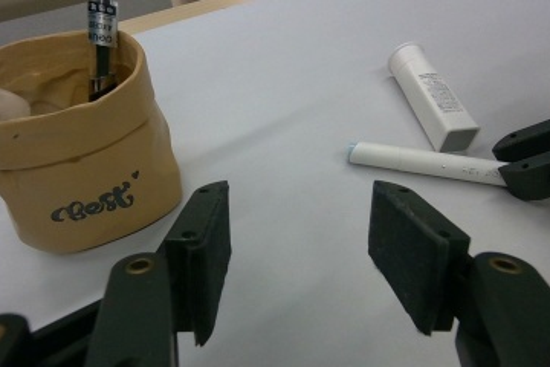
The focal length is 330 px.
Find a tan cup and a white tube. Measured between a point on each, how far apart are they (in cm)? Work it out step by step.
Tan cup: pixel (77, 162), depth ≈ 12.5 cm
White tube: pixel (449, 126), depth ≈ 18.5 cm
Gap in the image plane ≈ 17.5 cm
Depth gap = 18.5 - 12.5 = 6.0 cm
Total distance = √(gap in the image plane² + depth gap²) = √(17.5² + 6.0²) = 18.5 cm
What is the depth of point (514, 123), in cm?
21.5
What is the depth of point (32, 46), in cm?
14.8
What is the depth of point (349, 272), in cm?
15.2
